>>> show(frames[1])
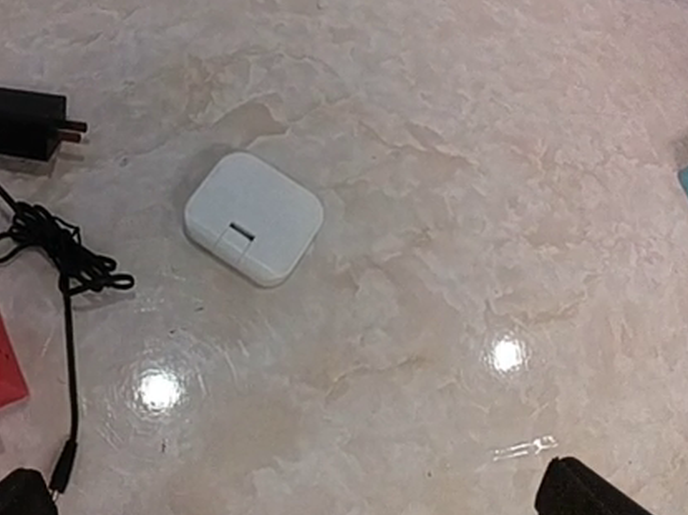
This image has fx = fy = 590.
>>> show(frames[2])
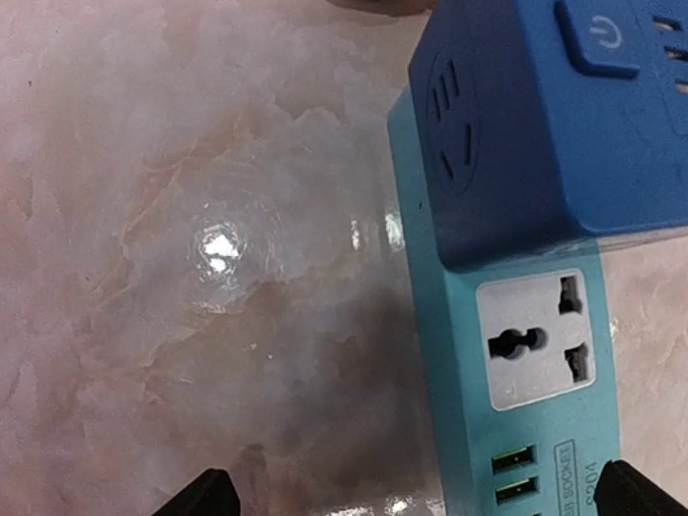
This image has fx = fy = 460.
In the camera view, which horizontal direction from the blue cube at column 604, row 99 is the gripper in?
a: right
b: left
b
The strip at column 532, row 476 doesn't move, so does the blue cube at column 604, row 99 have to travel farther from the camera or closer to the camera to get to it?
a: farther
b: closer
a
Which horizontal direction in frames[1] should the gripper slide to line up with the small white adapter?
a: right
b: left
b
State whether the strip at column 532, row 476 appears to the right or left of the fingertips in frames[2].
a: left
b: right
b
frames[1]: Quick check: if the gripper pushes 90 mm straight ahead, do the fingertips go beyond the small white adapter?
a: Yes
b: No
b
